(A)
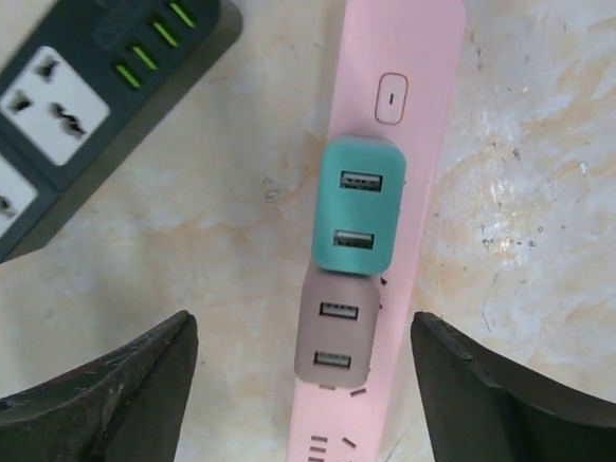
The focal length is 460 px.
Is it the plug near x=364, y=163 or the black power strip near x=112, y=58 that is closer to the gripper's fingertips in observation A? the plug
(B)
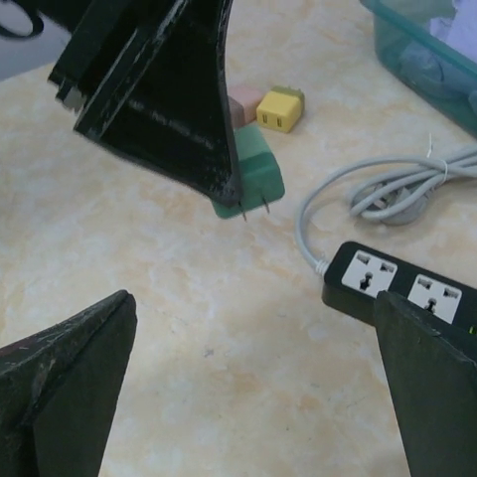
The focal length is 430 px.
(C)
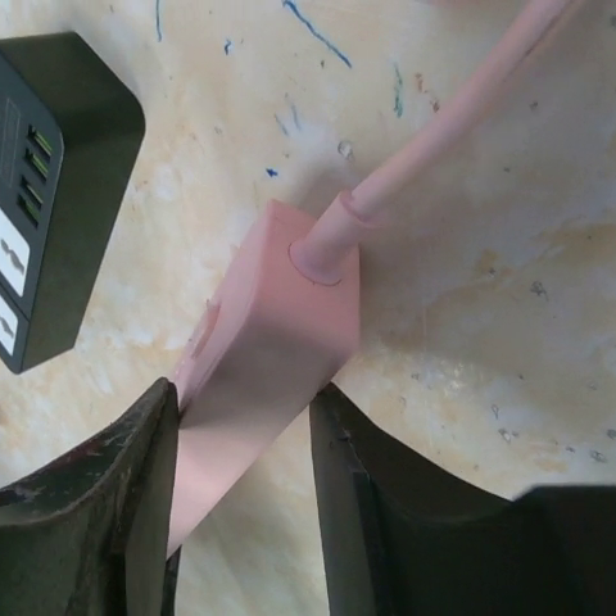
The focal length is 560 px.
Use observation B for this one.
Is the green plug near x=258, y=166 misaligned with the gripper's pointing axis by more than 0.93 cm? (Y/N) Y
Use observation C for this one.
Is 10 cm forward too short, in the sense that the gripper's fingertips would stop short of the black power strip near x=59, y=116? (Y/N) N
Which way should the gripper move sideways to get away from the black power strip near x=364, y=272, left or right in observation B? left
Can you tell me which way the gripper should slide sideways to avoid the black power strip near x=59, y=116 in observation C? right
